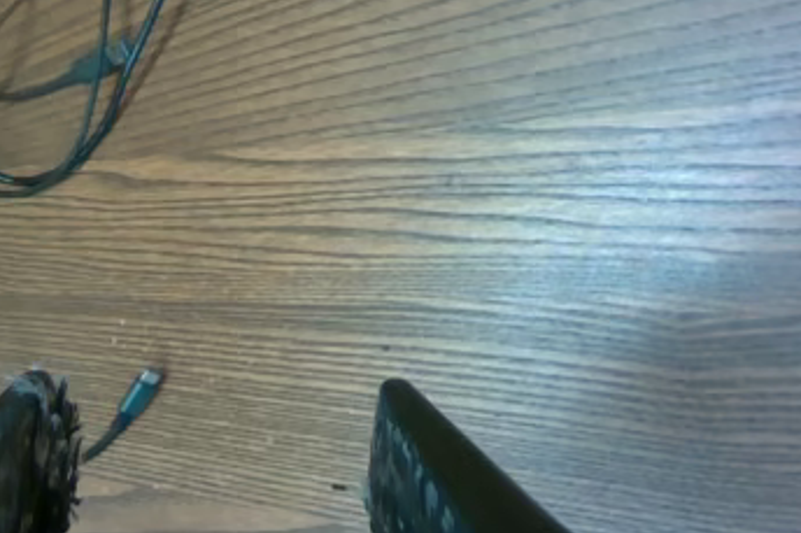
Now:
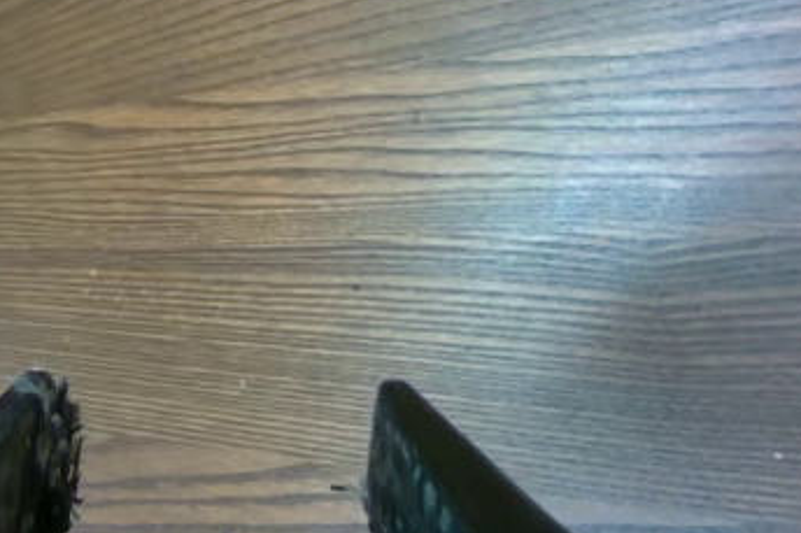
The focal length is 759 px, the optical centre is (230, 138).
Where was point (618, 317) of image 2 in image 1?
[650, 390]
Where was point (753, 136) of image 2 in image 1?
[786, 213]
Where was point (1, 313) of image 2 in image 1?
[29, 357]
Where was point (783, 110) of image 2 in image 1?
out of view
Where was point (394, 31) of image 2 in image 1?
[428, 95]
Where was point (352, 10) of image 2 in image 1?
[387, 73]
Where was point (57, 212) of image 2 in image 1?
[88, 260]
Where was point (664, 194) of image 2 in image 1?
[697, 267]
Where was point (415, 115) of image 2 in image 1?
[448, 179]
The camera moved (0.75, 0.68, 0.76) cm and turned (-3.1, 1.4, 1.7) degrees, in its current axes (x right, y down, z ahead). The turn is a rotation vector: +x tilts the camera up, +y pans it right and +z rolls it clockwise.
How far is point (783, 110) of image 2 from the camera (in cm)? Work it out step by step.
Match in image 1: out of view, so can't triangulate
Depth ≈ 24.7 cm
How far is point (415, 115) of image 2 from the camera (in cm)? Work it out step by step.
Match in image 1: (448, 179)
Lens distortion: small
With the camera's turn undone = (448, 179) rotated by (3.1, -1.4, -1.7) degrees = (428, 132)
Disparity in y = 132 − 115 = 17 px
Pixels from centre = 132 − 138 = -6 px
Depth = (focal length × move down − pixels from centre × move ahead) / disparity = (759 × 0.68 − (-6) × 0.76) / 17 = (516.12 − (-4.56)) / 17 = 520.68 / 17 = 30.6 cm
